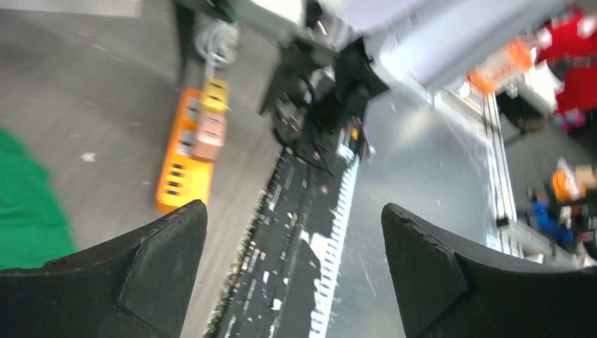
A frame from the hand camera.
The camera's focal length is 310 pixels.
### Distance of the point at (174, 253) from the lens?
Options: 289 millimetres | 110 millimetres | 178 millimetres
110 millimetres

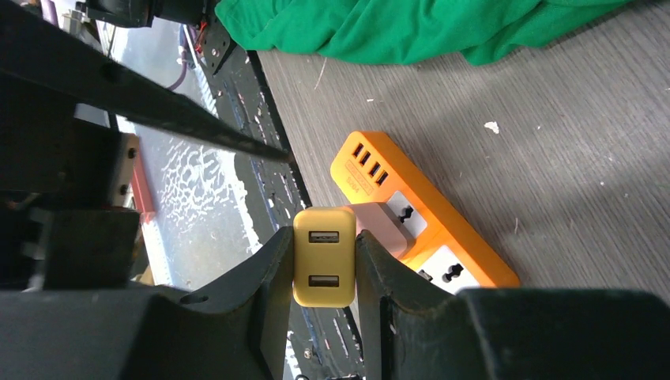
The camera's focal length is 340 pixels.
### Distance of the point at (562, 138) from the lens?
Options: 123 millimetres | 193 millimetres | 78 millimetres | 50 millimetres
193 millimetres

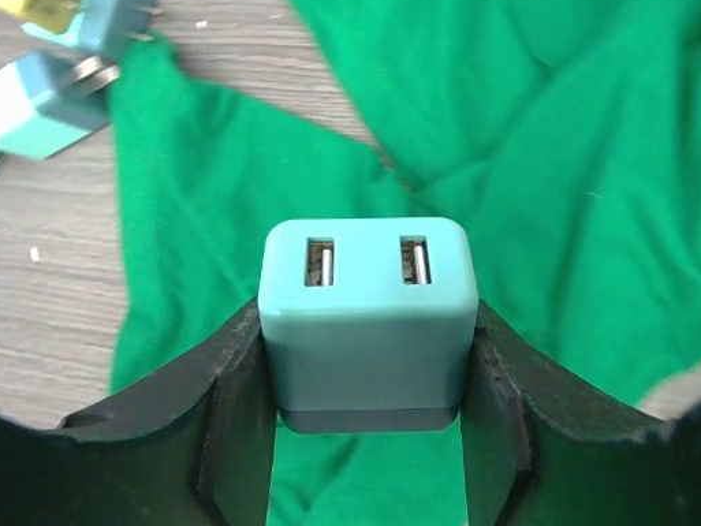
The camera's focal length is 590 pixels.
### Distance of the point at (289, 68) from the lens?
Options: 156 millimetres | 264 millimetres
264 millimetres

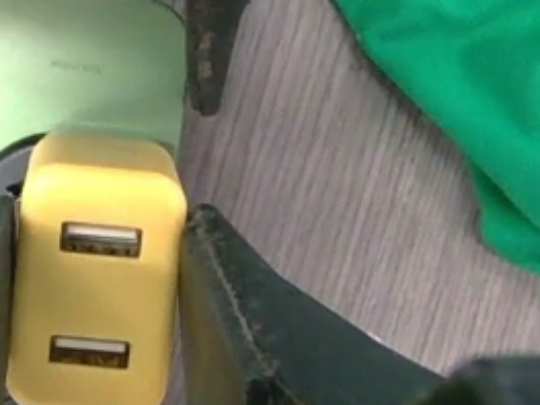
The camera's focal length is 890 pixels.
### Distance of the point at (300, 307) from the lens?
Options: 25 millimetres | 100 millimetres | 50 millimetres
100 millimetres

